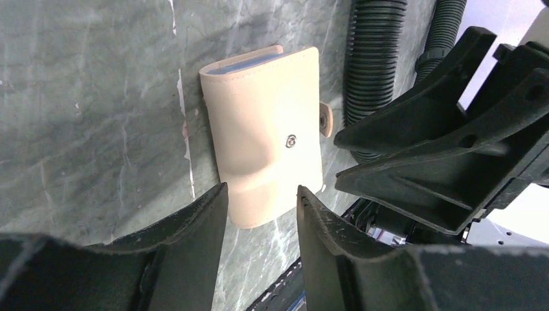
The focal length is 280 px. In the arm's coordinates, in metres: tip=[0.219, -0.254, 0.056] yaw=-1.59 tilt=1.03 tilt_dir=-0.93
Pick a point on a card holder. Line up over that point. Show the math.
Card holder: at (259, 84)
Where the gripper would land: (206, 169)
Gap right in the picture ~ 0.011 m
Gap up in the picture ~ 0.053 m
Picture right, in the arm's axes = (cos(yaw), sin(yaw)) = (cos(-1.59), sin(-1.59)) = (-0.019, -1.000)
Picture up, in the arm's axes = (-sin(yaw), cos(yaw)) = (1.000, -0.019)
Move = gap right * picture right + gap up * picture up = 0.011 * (-0.019, -1.000) + 0.053 * (1.000, -0.019) = (0.053, -0.012) m
Goal = tip + move = (0.219, -0.254) + (0.053, -0.012) = (0.272, -0.266) m
Length of the move = sqrt(0.053**2 + (-0.012)**2) = 0.054 m
Already lined up (within 0.02 m)? 0.054 >= 0.02, so no
